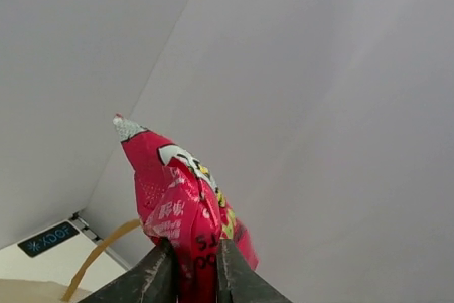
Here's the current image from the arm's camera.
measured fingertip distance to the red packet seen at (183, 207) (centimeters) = 2.8
